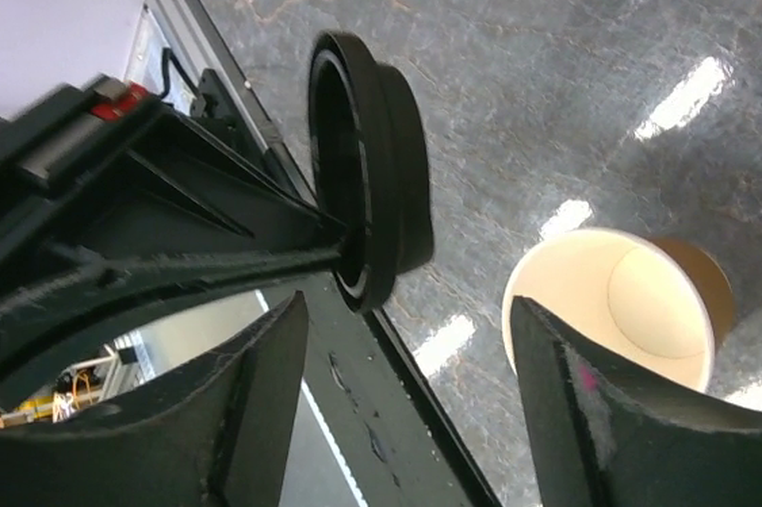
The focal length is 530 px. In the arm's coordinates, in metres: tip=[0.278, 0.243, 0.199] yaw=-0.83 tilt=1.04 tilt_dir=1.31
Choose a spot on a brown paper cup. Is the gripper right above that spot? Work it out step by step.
Brown paper cup: at (651, 300)
Going straight down, the gripper lands at: (642, 259)
Gap right in the image ≈ 0.004 m
Gap up in the image ≈ -0.022 m
Image right, in the arm's axes = (cos(yaw), sin(yaw)) = (cos(-0.83), sin(-0.83)) = (0.675, -0.738)
Image up, in the arm's axes = (-sin(yaw), cos(yaw)) = (0.738, 0.675)
Move = gap right × image right + gap up × image up = 0.004 × (0.675, -0.738) + (-0.022) × (0.738, 0.675) = (-0.014, -0.018) m
Goal = tip + move = (0.278, 0.243) + (-0.014, -0.018) = (0.264, 0.225) m
Length of the move = √((-0.014)² + (-0.018)²) = 0.023 m
Lined up (within 0.02 m)? 0.023 ≥ 0.02, so no
